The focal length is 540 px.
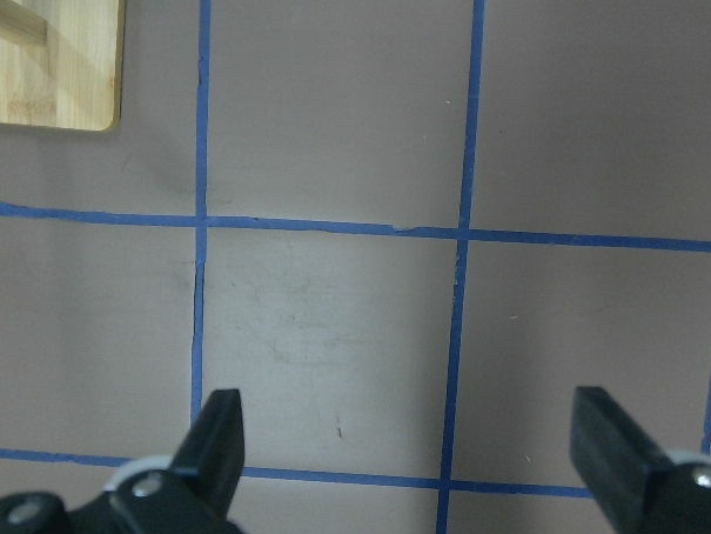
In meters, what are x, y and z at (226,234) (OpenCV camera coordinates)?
(-0.117, -0.029, 0.496)

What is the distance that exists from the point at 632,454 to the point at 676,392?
0.448 m

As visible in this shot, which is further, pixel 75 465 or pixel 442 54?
pixel 75 465

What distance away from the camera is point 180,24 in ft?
1.592

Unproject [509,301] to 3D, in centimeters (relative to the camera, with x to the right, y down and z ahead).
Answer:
(13.9, 3.1, 48.9)

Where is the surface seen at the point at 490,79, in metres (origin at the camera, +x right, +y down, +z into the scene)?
(0.119, -0.166, 0.479)

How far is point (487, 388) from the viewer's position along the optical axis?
0.494 metres

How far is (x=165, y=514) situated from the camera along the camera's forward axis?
9.5 centimetres

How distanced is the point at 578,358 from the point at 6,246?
0.533 m

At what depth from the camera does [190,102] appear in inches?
19.26

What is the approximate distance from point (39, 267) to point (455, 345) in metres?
0.389

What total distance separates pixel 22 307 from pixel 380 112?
0.375 meters

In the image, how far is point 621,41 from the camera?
1.552 feet

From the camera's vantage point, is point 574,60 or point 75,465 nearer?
point 574,60

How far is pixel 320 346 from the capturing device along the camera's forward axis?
0.498 m

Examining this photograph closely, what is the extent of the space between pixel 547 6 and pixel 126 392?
0.515 meters

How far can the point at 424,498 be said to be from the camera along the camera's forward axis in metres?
0.501

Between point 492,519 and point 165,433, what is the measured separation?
0.314 meters

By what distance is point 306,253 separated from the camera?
0.494 m

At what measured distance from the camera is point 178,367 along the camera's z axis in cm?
50.4
